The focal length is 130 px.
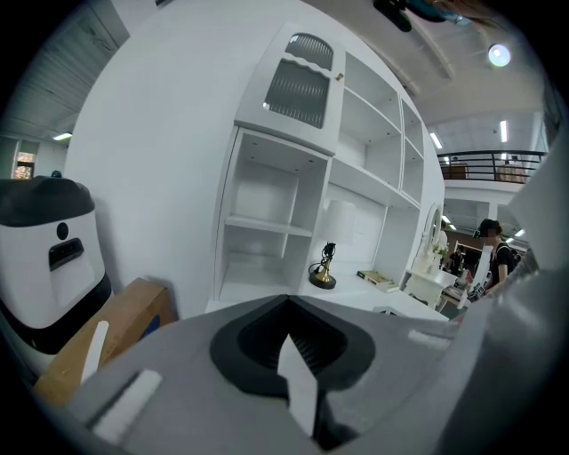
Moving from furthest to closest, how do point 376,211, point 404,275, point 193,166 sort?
point 404,275 → point 376,211 → point 193,166

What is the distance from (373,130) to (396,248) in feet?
2.318

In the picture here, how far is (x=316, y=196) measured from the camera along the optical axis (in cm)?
41.3

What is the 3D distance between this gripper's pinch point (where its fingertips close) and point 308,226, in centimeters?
33.9

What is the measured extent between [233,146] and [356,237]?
2.590 ft

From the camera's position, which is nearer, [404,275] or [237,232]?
[237,232]

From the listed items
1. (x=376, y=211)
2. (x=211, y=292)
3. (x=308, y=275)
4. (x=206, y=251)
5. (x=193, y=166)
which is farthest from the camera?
(x=376, y=211)

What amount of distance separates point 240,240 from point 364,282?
0.735 m

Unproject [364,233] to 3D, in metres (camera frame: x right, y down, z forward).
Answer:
(0.498, 0.027, 0.793)

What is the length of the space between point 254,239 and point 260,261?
0.108 meters

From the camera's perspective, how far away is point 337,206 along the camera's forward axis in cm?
51.3

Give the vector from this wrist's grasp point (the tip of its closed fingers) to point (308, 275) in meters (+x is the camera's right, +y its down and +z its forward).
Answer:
(0.098, 0.179, 0.528)

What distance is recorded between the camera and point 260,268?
0.609 metres

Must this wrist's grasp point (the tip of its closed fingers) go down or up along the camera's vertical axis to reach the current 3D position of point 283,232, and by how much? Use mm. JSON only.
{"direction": "up", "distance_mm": 44}

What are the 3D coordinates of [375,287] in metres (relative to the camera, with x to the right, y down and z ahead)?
(0.507, 0.333, 0.647)

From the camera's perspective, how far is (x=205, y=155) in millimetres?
469

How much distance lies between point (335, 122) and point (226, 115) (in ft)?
1.509

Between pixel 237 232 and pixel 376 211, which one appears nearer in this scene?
pixel 237 232

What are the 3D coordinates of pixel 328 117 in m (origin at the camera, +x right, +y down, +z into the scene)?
(0.128, -0.341, 0.331)

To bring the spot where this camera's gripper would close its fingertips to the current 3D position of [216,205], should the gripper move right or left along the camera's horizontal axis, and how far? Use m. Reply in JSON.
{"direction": "left", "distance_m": 0.184}

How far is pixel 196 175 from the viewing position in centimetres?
47.5

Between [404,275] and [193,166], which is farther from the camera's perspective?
[404,275]

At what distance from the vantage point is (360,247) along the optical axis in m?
0.806

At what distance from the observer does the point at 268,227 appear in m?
0.363

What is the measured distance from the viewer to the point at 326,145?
0.346 m

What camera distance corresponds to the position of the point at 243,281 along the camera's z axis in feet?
1.580

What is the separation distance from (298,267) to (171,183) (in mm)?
622
